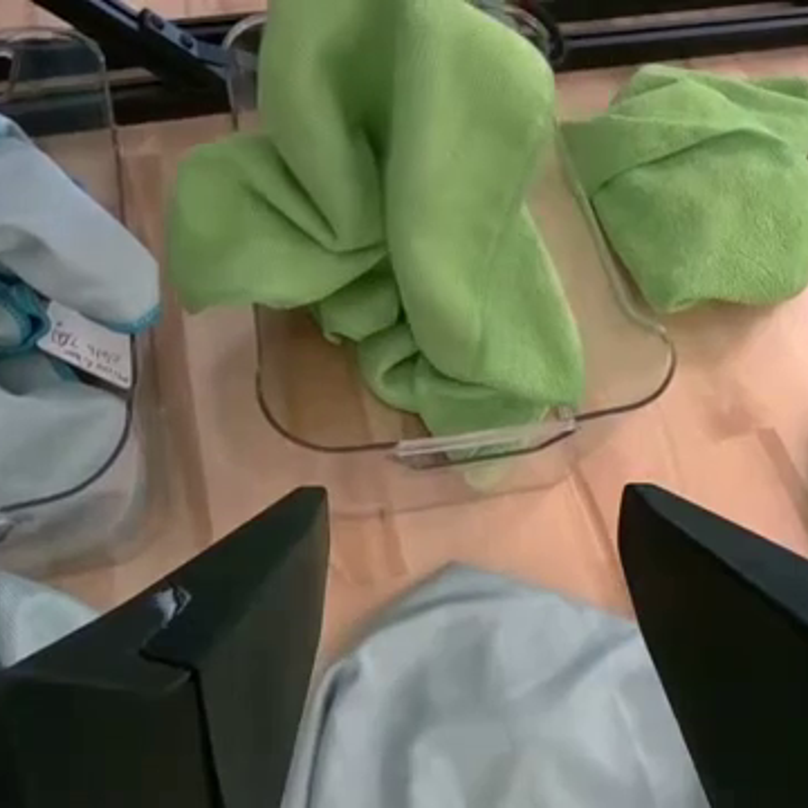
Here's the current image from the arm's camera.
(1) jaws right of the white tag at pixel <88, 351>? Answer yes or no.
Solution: yes
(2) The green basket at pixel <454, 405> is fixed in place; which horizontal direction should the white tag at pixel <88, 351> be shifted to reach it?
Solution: right
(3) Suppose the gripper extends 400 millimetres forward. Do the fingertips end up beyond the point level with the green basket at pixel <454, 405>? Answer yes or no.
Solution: yes
